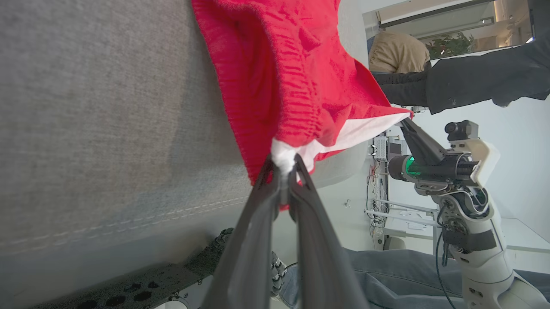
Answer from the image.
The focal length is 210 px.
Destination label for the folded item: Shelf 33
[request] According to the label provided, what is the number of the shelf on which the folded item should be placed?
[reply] The folded item should be placed on shelf 33.
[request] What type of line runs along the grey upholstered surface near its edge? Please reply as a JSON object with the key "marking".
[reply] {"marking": "stitched seam"}
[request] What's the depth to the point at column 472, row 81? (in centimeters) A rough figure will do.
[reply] 136
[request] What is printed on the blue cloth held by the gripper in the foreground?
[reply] The cloth is red and white, not blue.
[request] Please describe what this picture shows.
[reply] A gripper in the foreground and a second robotic arm hold a piece of cloth beside a grey upholstered surface in an indoor room.
